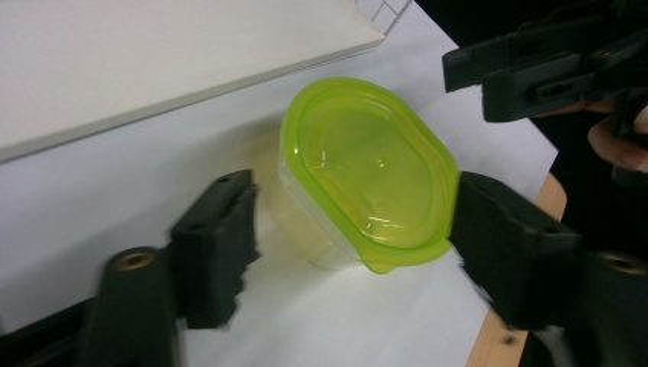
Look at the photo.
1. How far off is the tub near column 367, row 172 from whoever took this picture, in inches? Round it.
6 in
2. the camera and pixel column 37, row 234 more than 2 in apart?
yes
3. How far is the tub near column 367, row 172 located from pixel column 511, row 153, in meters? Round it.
0.28 m
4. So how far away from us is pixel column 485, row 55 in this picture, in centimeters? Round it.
20 cm
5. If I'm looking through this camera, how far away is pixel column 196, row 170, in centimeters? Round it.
18 cm
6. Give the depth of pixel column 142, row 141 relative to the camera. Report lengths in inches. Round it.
7 in
